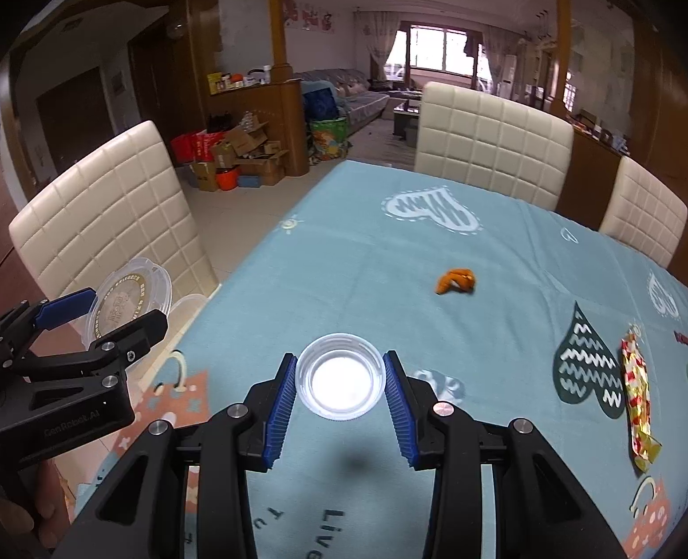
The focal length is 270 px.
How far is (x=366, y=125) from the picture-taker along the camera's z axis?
3.499 meters

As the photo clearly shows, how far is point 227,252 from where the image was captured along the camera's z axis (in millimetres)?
1577

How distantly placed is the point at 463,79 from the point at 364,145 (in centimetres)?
365.8

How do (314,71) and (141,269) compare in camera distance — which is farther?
(314,71)

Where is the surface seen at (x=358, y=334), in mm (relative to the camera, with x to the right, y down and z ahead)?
(15, 54, 266)

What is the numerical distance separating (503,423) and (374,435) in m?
0.120

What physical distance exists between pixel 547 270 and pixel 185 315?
2.245 ft

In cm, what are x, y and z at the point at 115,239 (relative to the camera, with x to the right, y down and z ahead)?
(-46.6, -8.8, 40.8)

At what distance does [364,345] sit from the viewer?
12.8cm

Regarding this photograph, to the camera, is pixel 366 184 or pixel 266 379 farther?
pixel 366 184

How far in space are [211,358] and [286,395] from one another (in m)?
0.194

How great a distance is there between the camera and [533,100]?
2.776m

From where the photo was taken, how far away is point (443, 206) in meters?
0.437

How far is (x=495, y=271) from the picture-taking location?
0.325m

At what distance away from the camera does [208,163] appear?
2.027m

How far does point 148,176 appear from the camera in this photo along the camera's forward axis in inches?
17.14

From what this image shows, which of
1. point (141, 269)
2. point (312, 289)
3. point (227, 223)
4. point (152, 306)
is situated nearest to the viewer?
point (152, 306)

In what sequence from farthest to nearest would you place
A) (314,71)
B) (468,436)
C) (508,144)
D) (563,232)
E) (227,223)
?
(314,71) > (227,223) > (508,144) > (563,232) > (468,436)

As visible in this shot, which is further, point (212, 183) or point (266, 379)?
point (212, 183)

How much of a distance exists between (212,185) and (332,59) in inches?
135.10

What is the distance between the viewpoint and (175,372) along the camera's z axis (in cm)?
23.2

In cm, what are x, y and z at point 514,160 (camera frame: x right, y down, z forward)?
(41.3, -29.3, 52.5)

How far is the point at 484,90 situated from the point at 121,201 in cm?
610.5
